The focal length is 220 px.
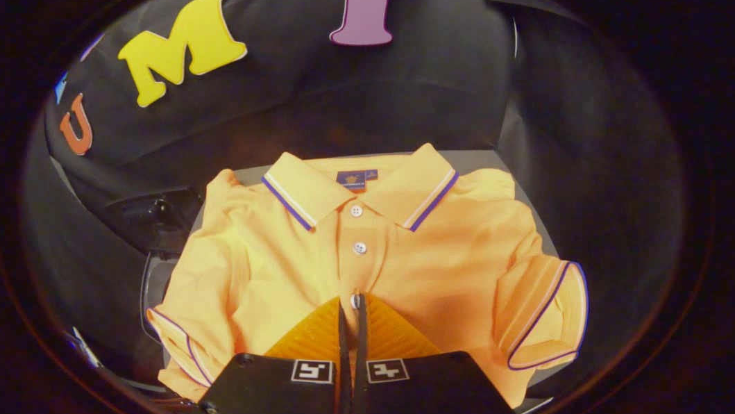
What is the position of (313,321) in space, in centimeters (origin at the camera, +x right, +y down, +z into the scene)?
(-2.9, 7.1, 10.4)

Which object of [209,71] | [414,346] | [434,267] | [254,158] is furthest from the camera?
[254,158]

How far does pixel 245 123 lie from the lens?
0.48 m

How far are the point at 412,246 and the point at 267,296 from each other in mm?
118

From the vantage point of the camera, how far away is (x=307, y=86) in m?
0.44

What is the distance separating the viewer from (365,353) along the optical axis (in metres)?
0.08

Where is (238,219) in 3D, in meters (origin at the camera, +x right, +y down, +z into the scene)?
(-0.118, 0.013, 0.181)

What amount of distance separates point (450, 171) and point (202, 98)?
23.12 inches

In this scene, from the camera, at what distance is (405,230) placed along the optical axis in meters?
0.17

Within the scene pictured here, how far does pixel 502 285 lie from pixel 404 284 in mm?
73

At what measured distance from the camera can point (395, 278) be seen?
0.484ft

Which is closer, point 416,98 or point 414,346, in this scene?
point 414,346

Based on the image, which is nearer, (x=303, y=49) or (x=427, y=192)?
(x=427, y=192)

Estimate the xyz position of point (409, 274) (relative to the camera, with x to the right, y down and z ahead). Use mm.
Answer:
(30, 54, 148)

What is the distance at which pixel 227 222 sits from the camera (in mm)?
187

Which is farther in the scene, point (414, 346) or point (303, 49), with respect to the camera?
point (303, 49)

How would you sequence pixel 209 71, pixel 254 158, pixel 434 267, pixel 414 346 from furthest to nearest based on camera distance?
pixel 254 158 → pixel 209 71 → pixel 434 267 → pixel 414 346

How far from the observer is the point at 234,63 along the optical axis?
32.9cm

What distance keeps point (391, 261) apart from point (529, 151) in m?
0.51

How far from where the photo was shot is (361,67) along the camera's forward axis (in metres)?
0.41

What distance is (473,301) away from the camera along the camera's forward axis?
0.416ft

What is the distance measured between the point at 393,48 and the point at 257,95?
34.1 cm

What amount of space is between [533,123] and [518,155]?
0.395 feet
